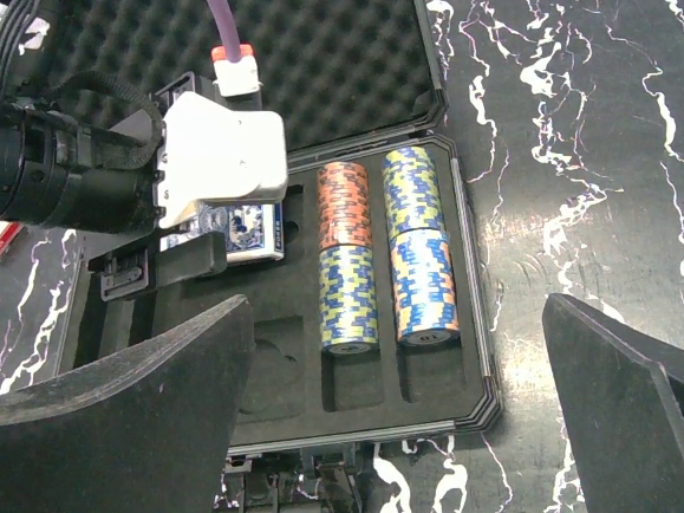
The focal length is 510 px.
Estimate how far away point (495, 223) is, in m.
0.399
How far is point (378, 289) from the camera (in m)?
0.345
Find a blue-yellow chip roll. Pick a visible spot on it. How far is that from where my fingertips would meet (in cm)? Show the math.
Where the fingertips would meet: pixel (399, 305), depth ≈ 14.9 cm
Blue-yellow chip roll: pixel (347, 325), depth ≈ 32.3 cm
Ahead = object depth − fingertip depth = 32.3 − 14.9 = 17.4 cm
Right of the fingertips ≈ -3.5 cm
Down from the fingertips ≈ 3.5 cm
Straight-line distance = √(ahead² + right² + down²) = √(17.4² + (-3.5)² + 3.5²) = 18.1 cm
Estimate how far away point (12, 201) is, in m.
0.230
